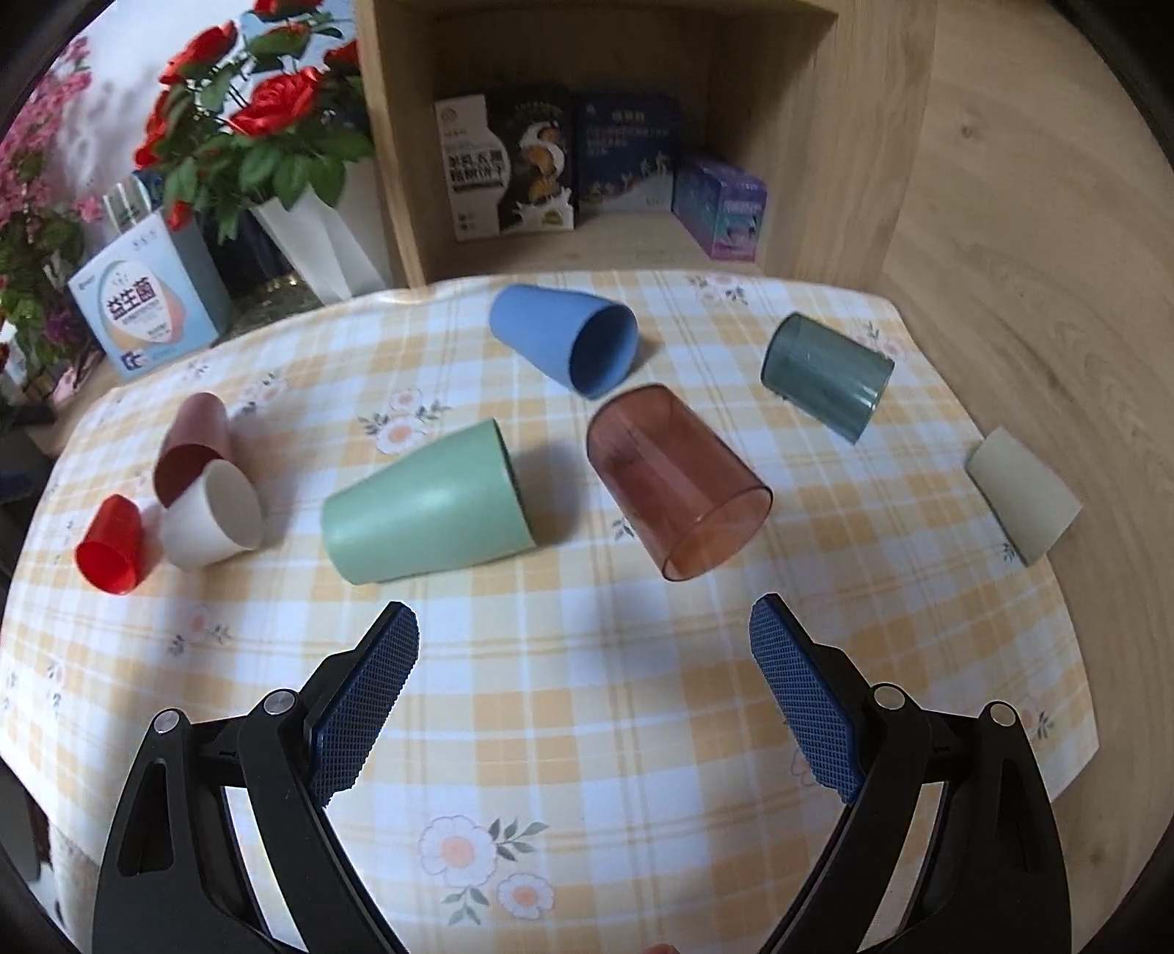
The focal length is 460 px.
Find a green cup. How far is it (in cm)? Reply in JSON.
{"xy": [442, 508], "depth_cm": 20.6}
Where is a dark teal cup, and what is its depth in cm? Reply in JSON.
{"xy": [829, 376], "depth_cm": 28.1}
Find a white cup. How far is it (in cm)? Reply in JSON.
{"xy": [213, 521], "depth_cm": 20.9}
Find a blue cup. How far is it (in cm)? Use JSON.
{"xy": [569, 339], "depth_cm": 28.0}
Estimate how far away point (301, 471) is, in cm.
29.6
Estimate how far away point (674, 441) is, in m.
0.22
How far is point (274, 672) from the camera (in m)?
0.21
